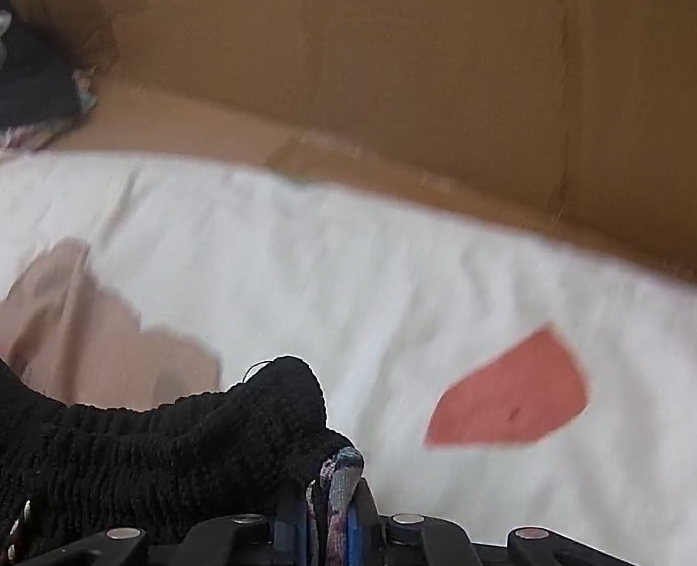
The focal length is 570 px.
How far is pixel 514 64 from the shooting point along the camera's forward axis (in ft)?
0.953

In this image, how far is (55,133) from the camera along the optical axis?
54.1 centimetres

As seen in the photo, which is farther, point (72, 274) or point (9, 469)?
point (72, 274)

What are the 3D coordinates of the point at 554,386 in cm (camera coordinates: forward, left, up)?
(25.0, -9.5, -4.5)

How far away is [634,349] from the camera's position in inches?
9.94

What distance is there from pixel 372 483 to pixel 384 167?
9.62 inches

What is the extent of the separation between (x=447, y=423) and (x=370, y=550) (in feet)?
0.531

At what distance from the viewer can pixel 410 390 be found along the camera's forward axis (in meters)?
0.261

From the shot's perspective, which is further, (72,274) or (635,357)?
(72,274)

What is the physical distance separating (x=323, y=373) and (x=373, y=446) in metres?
0.047

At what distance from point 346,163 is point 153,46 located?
0.900 feet

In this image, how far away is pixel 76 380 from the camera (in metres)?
0.282

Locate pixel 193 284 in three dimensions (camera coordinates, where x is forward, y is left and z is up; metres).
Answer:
(0.324, 0.089, 0.000)

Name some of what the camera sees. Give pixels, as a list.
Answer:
- garment (149, 442)

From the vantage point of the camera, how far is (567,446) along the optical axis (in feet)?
0.750

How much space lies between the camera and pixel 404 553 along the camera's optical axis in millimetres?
89

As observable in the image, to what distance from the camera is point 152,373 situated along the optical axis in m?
0.283

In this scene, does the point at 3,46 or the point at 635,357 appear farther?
the point at 3,46
